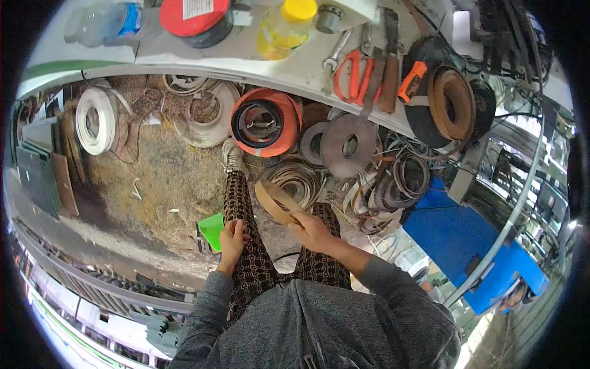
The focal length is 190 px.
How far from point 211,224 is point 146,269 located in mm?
833

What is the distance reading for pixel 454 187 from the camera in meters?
0.53

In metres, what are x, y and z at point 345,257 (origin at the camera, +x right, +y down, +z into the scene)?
(0.106, 0.156, 0.359)

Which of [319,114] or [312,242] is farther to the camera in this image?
[319,114]

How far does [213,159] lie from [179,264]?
34.55 inches

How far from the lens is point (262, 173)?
36.92 inches

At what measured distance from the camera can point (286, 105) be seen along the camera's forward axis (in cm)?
70.8

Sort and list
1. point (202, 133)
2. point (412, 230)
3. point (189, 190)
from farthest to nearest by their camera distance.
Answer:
point (412, 230)
point (189, 190)
point (202, 133)

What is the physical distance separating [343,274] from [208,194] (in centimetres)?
74.3

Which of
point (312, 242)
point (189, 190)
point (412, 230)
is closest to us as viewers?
point (312, 242)

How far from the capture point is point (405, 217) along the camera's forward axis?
107.0 centimetres

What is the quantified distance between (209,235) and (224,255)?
2.033 feet

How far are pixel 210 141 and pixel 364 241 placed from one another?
1.25 m

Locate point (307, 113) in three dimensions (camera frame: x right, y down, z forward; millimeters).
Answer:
(56, -293, 776)

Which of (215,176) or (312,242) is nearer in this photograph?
(312,242)

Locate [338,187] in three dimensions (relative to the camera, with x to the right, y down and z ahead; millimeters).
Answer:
(261, 34, 1103)

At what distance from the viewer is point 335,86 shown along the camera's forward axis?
31.0 centimetres

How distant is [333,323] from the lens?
6.44 inches

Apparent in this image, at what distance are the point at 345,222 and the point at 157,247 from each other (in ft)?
4.26

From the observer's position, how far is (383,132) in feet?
3.13

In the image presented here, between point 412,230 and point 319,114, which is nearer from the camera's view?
point 319,114

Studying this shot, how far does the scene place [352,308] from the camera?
0.19 m

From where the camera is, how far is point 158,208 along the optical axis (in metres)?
0.86
